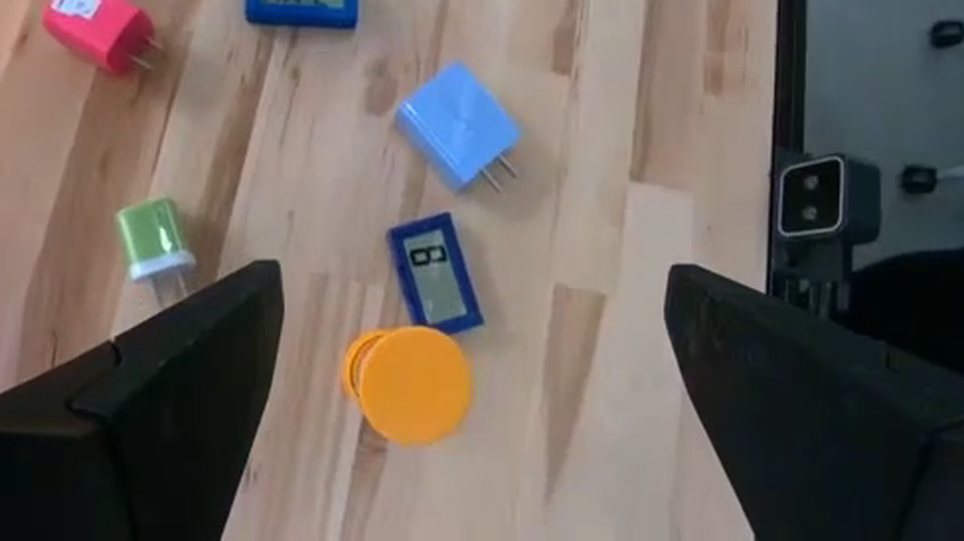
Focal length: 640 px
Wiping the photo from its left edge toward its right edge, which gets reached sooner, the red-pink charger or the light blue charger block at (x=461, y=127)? the red-pink charger
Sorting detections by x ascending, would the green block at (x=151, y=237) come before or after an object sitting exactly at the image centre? before
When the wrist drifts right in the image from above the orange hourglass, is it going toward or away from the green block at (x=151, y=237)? away from
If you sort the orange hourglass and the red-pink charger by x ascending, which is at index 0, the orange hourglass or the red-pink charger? the red-pink charger
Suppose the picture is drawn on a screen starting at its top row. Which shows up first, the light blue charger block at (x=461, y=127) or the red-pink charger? the red-pink charger
